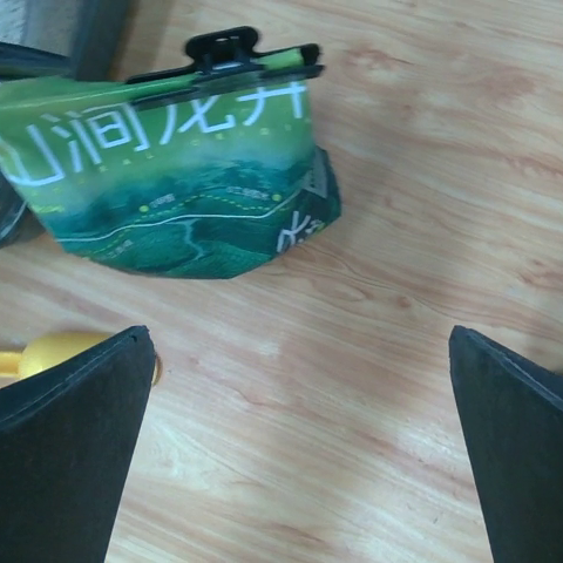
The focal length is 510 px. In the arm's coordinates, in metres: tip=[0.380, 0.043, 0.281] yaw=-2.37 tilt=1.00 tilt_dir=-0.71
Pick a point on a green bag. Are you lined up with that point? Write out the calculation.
Green bag: pixel (165, 164)
Going straight down, the gripper lands at: (346, 339)
Error right in the picture ≈ -0.091 m
Error up in the picture ≈ 0.101 m
Picture right, in the arm's axes = (cos(yaw), sin(yaw)) = (cos(-2.37), sin(-2.37)) = (-0.717, -0.697)
Picture up, in the arm's axes = (-sin(yaw), cos(yaw)) = (0.697, -0.717)
Move = error right × picture right + error up × picture up = -0.091 × (-0.717, -0.697) + 0.101 × (0.697, -0.717) = (0.136, -0.009) m
Target = tip + move = (0.380, 0.043) + (0.136, -0.009) = (0.516, 0.034) m
Length of the move = √(0.136² + (-0.009)²) = 0.136 m
Lined up (within 0.02 m)? 0.136 ≥ 0.02, so no
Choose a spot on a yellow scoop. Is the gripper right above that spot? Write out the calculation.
Yellow scoop: pixel (55, 346)
Going straight down, the gripper lands at: (346, 339)
Error right in the picture ≈ -0.242 m
Error up in the picture ≈ -0.003 m
Picture right, in the arm's axes = (cos(yaw), sin(yaw)) = (cos(-2.37), sin(-2.37)) = (-0.717, -0.697)
Picture up, in the arm's axes = (-sin(yaw), cos(yaw)) = (0.697, -0.717)
Move = error right × picture right + error up × picture up = -0.242 × (-0.717, -0.697) + (-0.003) × (0.697, -0.717) = (0.171, 0.171) m
Target = tip + move = (0.380, 0.043) + (0.171, 0.171) = (0.551, 0.214) m
Length of the move = √(0.171² + 0.171²) = 0.242 m
Lined up (within 0.02 m)? 0.242 ≥ 0.02, so no
